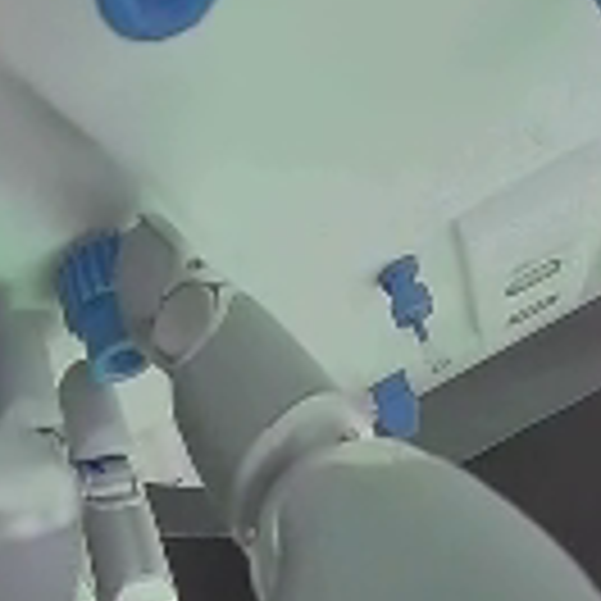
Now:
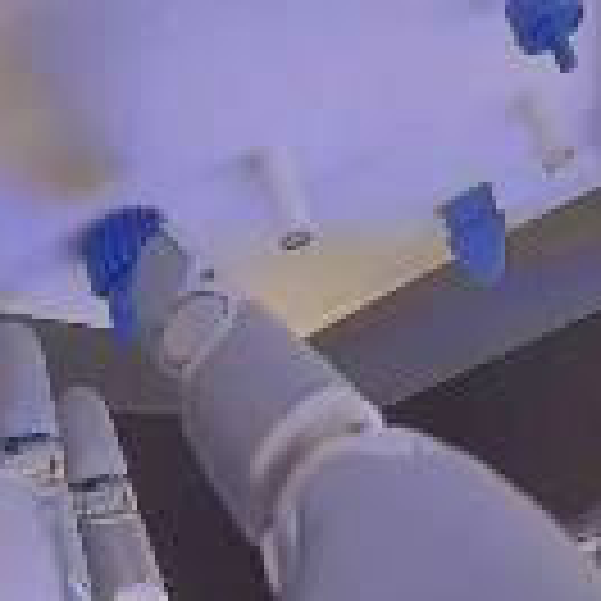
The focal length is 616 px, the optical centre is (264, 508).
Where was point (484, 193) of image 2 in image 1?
[399, 377]
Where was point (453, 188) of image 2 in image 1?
[377, 375]
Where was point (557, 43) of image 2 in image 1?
[416, 323]
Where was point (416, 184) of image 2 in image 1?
[346, 381]
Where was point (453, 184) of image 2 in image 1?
[376, 371]
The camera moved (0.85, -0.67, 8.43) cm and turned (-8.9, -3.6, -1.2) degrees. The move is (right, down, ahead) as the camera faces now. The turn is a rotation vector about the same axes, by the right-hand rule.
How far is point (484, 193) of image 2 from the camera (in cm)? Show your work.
Match in image 1: (399, 377)
Lens distortion: too large to triangulate
Depth by eye ≈ 19.2 cm
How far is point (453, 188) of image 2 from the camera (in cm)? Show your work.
Match in image 1: (377, 375)
Lens distortion: too large to triangulate
Depth by eye ≈ 18.8 cm
